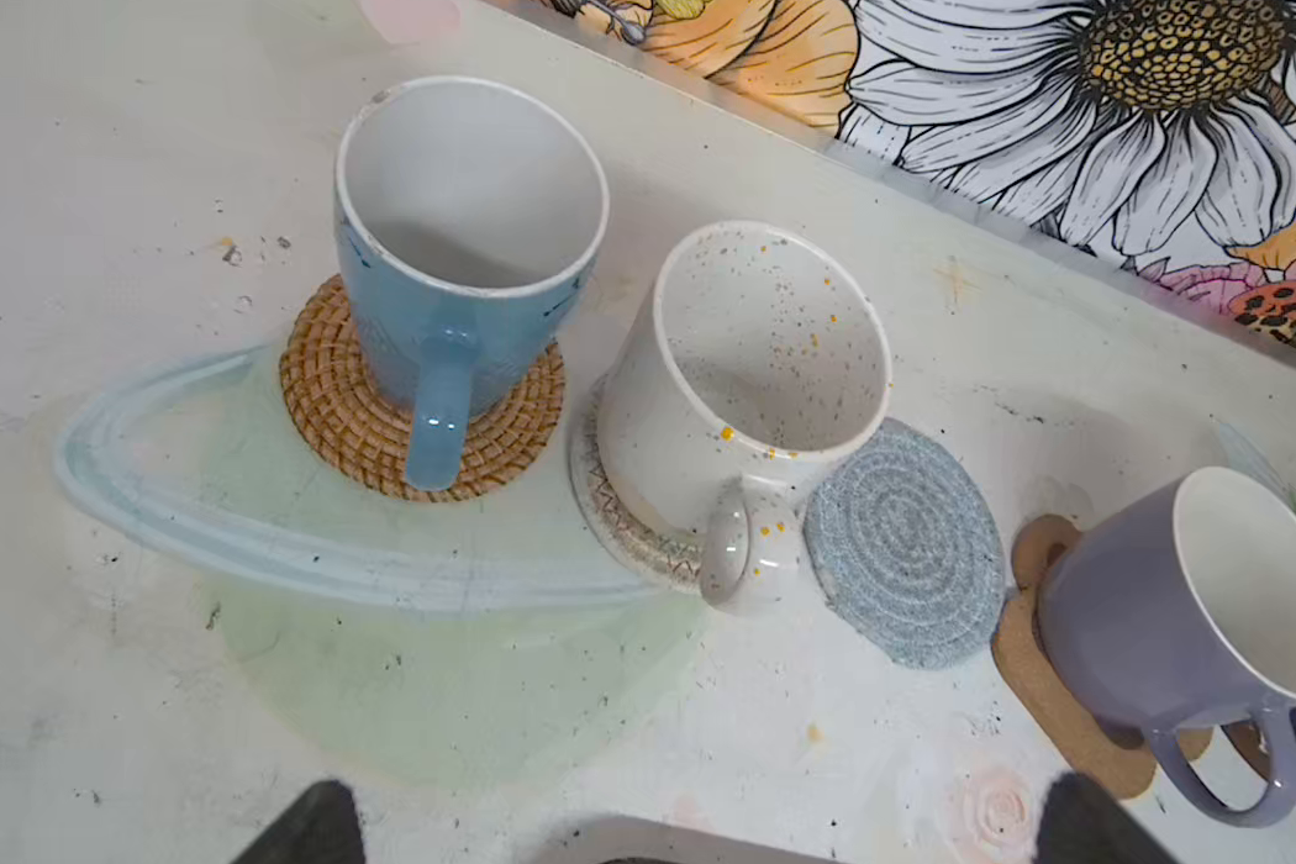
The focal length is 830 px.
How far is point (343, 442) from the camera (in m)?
0.31
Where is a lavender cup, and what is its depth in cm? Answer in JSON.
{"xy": [1192, 602], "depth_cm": 31.1}
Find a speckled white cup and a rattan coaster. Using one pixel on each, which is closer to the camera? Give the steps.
Speckled white cup: pixel (731, 473), depth ≈ 26.9 cm
Rattan coaster: pixel (353, 427), depth ≈ 31.1 cm
Depths: 26.9 < 31.1
Closer to the camera: speckled white cup
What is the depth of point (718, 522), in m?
0.28
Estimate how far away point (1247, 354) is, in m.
0.57
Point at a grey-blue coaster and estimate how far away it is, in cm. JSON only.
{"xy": [904, 535], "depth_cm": 38.3}
